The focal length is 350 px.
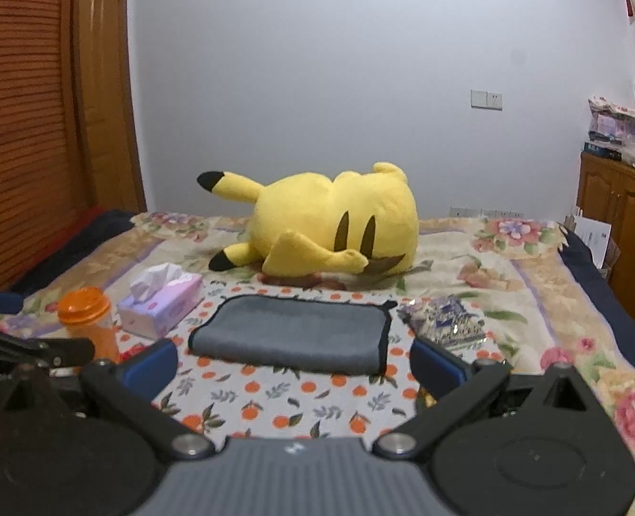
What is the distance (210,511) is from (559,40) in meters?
2.18

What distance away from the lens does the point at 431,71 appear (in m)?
1.54

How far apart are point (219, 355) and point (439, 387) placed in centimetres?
46.9

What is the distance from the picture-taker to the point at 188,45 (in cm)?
166.7

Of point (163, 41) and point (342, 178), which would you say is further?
point (163, 41)

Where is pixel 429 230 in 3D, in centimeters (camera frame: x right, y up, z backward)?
(33.9, 8.2, -102.6)

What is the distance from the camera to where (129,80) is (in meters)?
1.76

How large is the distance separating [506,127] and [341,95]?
2.915ft

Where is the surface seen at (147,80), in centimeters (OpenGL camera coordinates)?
(-103.4, 110.2, -178.8)

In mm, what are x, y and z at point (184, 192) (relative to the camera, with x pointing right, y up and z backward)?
(-820, 410, -2051)

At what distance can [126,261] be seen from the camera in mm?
853

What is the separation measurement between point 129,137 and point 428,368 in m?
2.25

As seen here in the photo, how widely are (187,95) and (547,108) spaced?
2.02 m

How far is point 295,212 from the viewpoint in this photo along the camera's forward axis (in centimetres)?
77.0

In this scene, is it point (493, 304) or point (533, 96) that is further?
point (533, 96)

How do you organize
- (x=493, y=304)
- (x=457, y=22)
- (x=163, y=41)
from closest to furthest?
(x=493, y=304) → (x=457, y=22) → (x=163, y=41)

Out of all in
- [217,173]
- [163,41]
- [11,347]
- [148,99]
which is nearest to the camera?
[11,347]

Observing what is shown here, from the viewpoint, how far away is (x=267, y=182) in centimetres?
193.9

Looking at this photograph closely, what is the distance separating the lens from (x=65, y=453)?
4.2 cm

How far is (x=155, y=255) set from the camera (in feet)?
3.03

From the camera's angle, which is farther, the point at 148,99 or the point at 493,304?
the point at 148,99

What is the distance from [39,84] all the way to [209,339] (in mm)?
935

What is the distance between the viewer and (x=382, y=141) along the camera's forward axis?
68.41 inches
